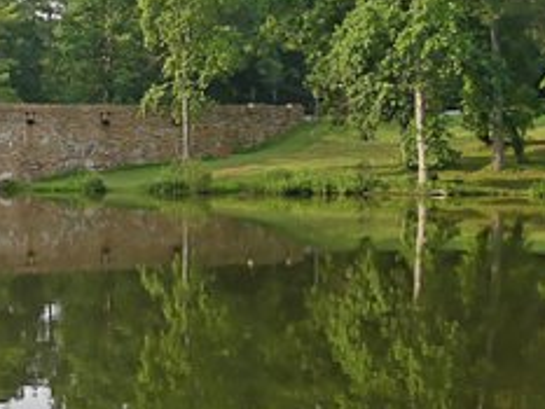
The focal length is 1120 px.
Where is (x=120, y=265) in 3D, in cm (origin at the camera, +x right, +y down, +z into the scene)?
(-273, 110, 2012)

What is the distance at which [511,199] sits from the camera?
123 feet

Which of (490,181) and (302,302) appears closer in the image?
(302,302)

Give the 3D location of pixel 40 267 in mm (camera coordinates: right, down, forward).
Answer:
(-4126, 1140, 19813)

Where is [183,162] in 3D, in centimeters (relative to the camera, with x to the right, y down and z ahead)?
(-366, -172, 4621)

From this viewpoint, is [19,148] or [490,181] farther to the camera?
[19,148]

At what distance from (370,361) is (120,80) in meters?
49.7

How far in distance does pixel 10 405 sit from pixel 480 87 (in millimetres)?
31275

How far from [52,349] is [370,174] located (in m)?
30.2

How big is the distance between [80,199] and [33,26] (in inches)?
1026

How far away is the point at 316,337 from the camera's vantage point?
12.6 meters

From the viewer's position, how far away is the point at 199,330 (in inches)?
516

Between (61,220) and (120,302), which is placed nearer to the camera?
(120,302)

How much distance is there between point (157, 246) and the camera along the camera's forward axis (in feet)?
77.5

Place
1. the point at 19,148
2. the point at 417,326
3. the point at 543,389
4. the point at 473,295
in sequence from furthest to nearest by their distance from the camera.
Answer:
1. the point at 19,148
2. the point at 473,295
3. the point at 417,326
4. the point at 543,389

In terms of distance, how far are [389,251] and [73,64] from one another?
4088cm

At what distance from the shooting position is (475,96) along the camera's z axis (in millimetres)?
38965

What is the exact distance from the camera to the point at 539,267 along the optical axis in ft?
62.4

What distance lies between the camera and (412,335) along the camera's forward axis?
12665 mm

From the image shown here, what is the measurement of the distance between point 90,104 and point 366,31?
75.3ft

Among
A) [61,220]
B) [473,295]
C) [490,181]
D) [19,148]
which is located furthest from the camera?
[19,148]

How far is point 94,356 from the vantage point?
1189 centimetres

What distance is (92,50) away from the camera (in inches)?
2378
